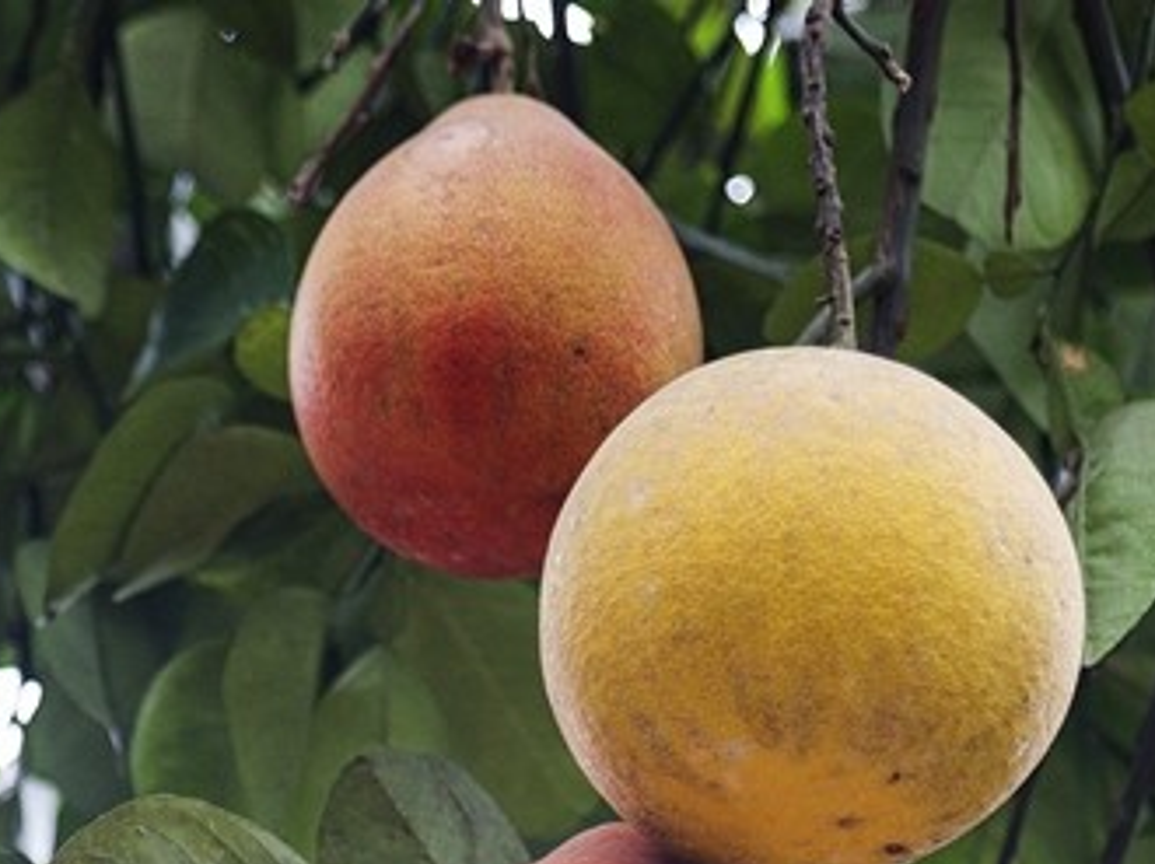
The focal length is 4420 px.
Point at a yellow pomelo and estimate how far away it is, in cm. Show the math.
Pixel: (806, 613)
Opposite edges: (547, 662), (1079, 571)
Span in the image = √((1079 - 547)² + (662 - 571)²) = 540 px
True span ≈ 13.3 cm
Distance from the camera = focal length · true span / span in the image = 4420 · 13.3 / 540 = 108.9 cm
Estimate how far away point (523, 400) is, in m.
1.218
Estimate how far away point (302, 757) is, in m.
1.603
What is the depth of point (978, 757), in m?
1.097
